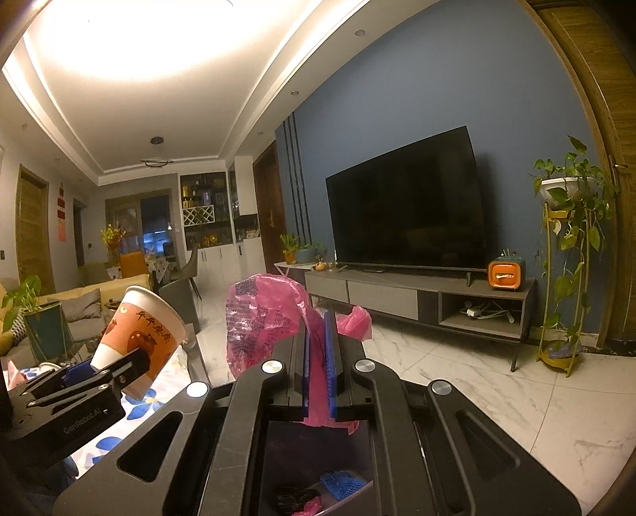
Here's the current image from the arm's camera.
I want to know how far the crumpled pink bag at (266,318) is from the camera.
0.4 ft

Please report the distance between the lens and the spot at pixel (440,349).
3.9 ft

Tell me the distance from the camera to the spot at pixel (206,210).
14.6 ft

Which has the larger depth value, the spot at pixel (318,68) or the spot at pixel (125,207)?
the spot at pixel (125,207)

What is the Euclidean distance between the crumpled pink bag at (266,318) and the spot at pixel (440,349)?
4.5 ft

